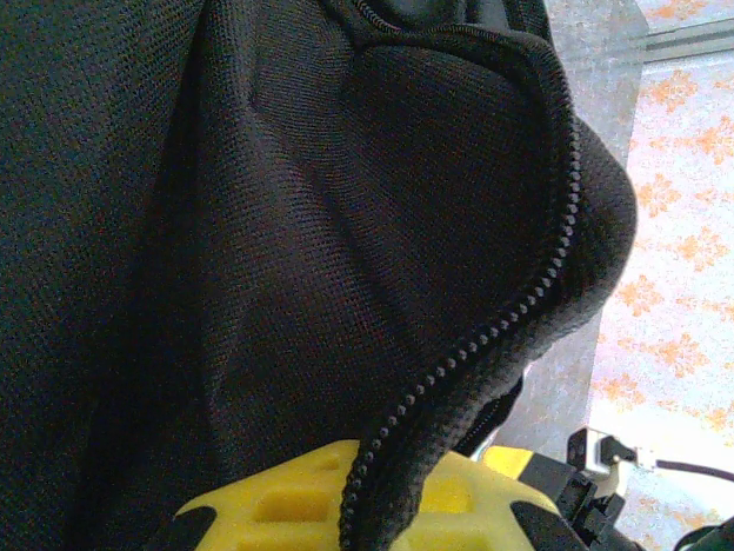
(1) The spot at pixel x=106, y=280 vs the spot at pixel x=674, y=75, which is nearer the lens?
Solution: the spot at pixel x=106, y=280
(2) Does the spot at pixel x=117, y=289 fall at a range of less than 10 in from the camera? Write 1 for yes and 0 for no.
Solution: 1
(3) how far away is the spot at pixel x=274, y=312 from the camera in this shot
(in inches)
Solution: 4 in
